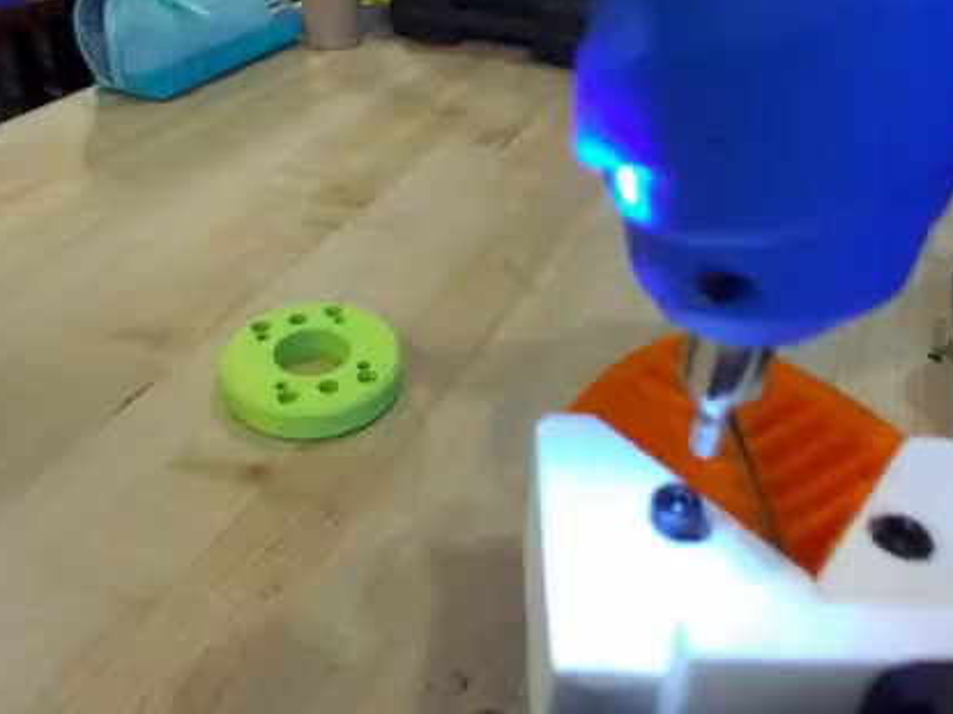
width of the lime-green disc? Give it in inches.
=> 3.4
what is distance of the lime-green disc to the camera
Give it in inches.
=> 17.0
